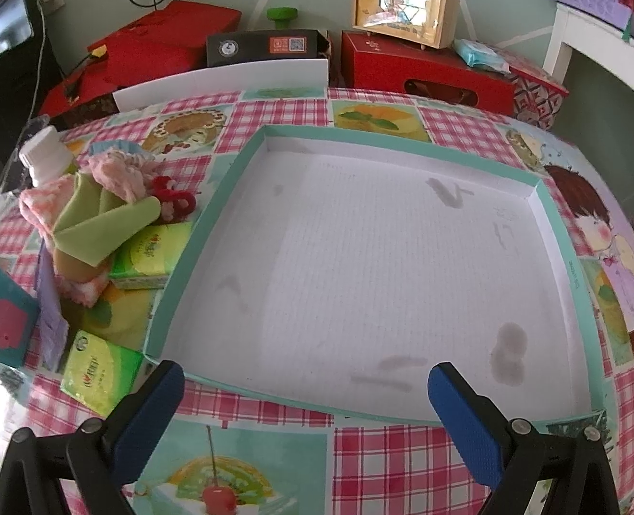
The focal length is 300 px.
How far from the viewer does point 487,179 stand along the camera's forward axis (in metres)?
0.25

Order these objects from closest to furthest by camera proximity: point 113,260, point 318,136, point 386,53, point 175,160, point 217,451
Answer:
point 217,451 < point 113,260 < point 318,136 < point 175,160 < point 386,53

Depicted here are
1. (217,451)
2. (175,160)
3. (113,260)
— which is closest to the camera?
(217,451)

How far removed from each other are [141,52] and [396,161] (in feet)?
1.55

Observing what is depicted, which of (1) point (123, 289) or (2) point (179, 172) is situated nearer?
(1) point (123, 289)

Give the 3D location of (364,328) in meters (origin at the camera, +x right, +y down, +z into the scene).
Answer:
(0.029, 0.043, 0.173)

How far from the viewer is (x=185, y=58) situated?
377 millimetres

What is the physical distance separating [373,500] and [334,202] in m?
0.21

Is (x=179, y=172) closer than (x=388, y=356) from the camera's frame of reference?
No

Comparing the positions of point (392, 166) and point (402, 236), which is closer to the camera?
point (402, 236)

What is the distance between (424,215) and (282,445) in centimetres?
19.7

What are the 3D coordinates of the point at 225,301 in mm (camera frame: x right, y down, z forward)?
(-59, 28, 184)

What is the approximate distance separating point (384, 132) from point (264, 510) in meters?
0.35

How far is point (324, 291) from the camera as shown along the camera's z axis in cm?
18.8

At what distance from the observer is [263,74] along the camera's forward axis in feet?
1.33

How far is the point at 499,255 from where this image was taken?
208 millimetres

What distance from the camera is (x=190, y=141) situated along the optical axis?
306mm

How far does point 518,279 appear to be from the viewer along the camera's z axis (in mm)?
194

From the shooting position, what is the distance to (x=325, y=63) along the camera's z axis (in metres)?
0.39

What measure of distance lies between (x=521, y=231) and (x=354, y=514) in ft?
0.85

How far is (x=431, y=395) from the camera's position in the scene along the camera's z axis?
9.8cm

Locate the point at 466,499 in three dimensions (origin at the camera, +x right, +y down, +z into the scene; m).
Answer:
(0.088, 0.135, 0.108)

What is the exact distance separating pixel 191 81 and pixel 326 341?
474 mm
